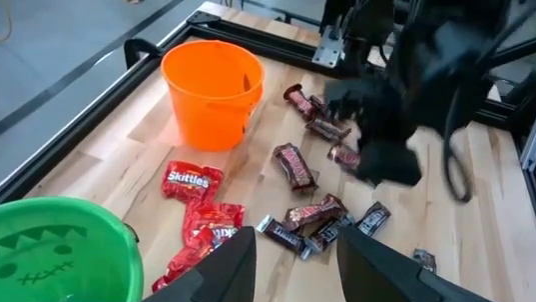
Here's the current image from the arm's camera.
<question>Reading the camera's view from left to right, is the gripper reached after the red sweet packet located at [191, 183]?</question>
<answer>Yes.</answer>
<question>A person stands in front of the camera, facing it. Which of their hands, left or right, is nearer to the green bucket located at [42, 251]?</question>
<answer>Right.</answer>
